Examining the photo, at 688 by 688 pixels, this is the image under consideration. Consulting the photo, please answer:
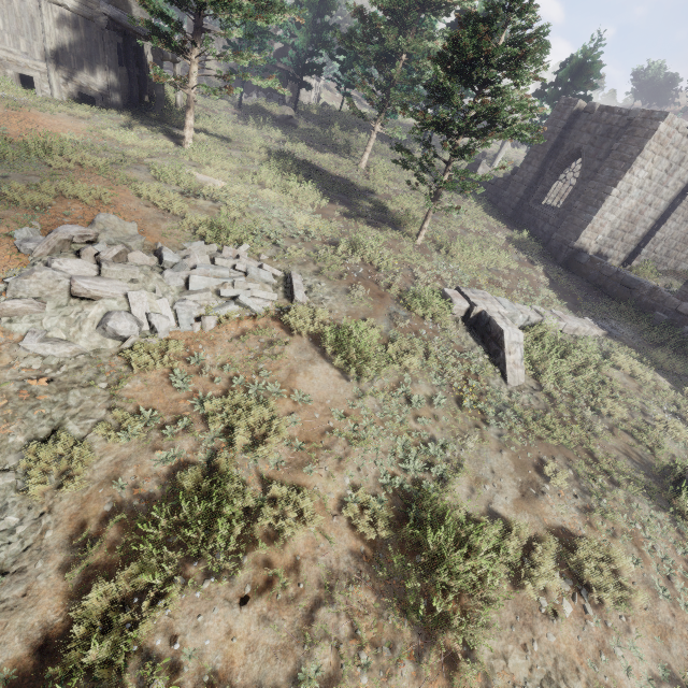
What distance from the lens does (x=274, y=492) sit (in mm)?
5082

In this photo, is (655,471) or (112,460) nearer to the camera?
(112,460)

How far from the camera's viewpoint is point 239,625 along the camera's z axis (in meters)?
4.04

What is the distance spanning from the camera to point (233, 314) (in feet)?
25.2

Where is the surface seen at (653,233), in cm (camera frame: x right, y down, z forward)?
(1655, -590, 1842)

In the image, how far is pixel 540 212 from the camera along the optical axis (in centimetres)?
1925

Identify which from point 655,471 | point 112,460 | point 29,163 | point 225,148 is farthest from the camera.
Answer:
point 225,148

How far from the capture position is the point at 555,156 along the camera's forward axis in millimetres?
18688

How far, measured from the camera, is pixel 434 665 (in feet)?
14.2

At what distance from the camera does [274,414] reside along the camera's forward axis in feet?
20.1

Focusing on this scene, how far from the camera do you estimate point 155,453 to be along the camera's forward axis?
5109 millimetres

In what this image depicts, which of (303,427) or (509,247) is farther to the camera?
(509,247)

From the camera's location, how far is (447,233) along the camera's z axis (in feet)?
51.7

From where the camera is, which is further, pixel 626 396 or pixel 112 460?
pixel 626 396

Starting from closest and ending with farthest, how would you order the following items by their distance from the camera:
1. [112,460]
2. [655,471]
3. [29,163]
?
[112,460] → [655,471] → [29,163]

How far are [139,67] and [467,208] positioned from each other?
2035cm

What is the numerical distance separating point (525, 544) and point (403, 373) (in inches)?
149

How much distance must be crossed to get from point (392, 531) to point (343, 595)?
1.22 metres

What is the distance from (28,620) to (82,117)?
17512 mm

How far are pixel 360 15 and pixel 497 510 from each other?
72.5 feet

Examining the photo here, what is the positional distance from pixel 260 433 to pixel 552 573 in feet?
16.6

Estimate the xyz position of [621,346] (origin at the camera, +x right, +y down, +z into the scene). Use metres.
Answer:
(9.87, 0.10, 12.22)

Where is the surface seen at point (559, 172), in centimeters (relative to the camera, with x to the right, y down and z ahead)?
(1178, -937, 1880)
